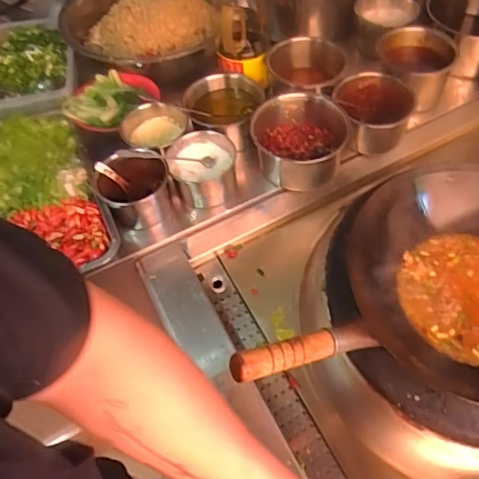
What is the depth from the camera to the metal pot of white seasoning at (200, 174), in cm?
88.5
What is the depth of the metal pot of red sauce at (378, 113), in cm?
96.7
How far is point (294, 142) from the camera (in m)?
0.86
